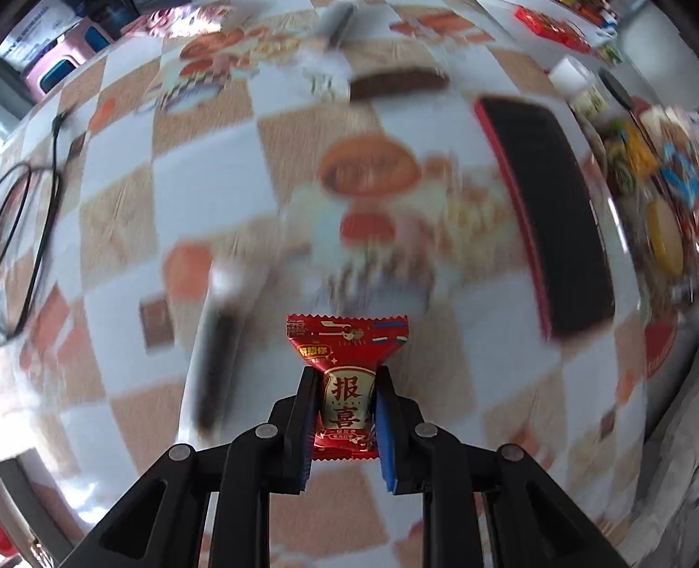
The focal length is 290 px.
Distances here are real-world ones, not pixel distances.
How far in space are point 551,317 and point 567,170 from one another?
116 millimetres

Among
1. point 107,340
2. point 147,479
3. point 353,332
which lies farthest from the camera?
point 107,340

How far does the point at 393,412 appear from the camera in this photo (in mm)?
86

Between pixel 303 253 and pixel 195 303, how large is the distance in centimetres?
6.7

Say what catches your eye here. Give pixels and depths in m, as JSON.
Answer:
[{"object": "red candy packet", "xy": [347, 382], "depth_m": 0.103}]

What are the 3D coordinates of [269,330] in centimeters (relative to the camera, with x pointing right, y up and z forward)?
(-4.2, -2.4, 14.3)

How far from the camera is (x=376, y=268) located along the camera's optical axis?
151mm

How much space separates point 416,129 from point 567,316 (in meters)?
0.156

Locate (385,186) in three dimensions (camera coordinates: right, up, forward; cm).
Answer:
(2.0, 5.5, 15.5)

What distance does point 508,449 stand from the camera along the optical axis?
0.063m

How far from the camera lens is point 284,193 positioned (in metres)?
0.151

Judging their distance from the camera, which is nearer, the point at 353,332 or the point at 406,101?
the point at 353,332

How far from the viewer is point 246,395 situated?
0.458ft

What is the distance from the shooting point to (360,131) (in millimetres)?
158

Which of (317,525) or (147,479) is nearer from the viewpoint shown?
(147,479)

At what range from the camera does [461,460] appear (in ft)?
0.199

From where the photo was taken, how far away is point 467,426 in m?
0.143

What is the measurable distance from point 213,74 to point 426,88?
6.19 inches
